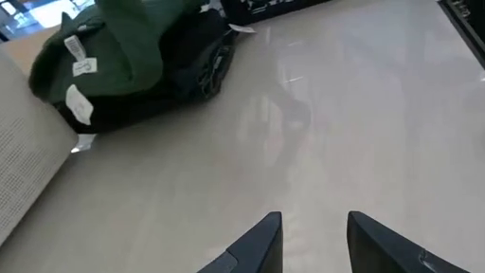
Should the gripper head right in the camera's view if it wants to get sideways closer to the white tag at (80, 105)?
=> no
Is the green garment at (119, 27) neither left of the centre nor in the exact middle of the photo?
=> no
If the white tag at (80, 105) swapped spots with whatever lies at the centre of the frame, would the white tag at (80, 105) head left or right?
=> right
